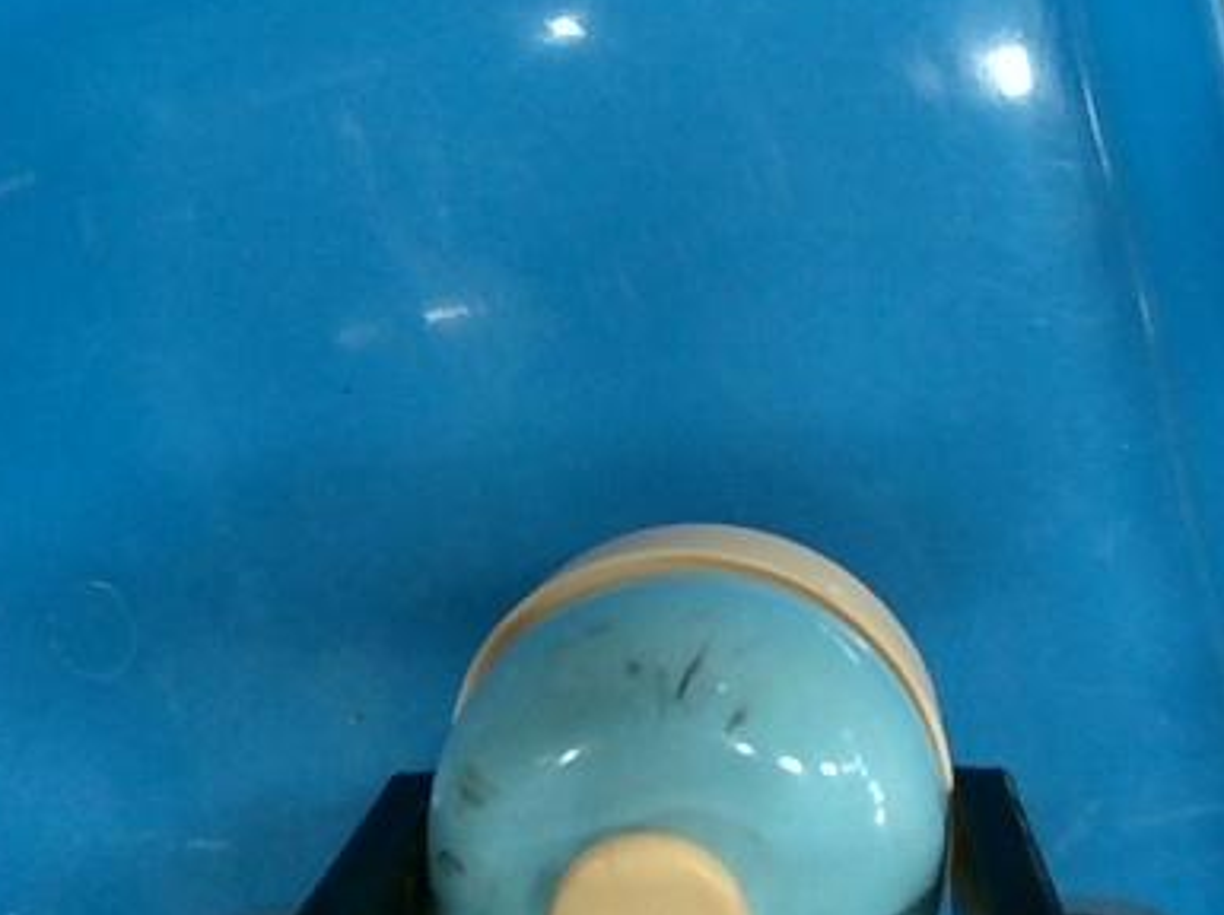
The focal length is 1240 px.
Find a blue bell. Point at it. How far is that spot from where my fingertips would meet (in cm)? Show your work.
Where the fingertips would meet: pixel (698, 821), depth ~ 16.4 cm
Blue bell: pixel (678, 751), depth ~ 12.0 cm
Forward = object depth - fingertip depth = 12.0 - 16.4 = -4.4 cm
Right of the fingertips ~ 0.1 cm
Down from the fingertips ~ -2.3 cm
Distance = sqrt(forward**2 + right**2 + down**2) = sqrt((-4.4)**2 + 0.1**2 + (-2.3)**2) = 5.0 cm
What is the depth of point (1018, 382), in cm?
17.7
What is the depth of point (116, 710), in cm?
20.0
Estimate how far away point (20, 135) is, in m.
0.193
